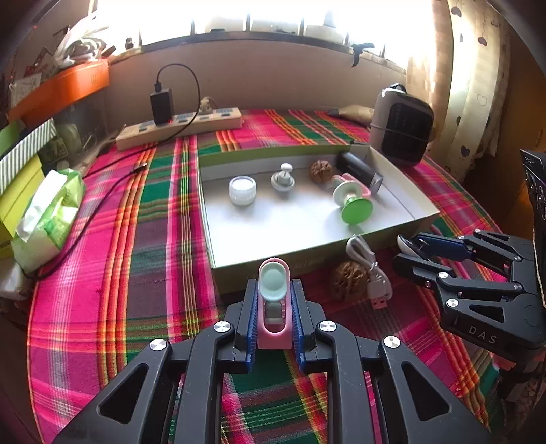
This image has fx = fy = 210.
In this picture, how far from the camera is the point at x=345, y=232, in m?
approx. 0.194 metres
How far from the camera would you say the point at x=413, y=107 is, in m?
approx. 0.234 metres
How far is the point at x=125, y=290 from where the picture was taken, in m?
approx. 0.137 metres
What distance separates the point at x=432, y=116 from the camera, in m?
approx. 0.237 metres
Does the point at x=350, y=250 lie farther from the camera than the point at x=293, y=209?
nope
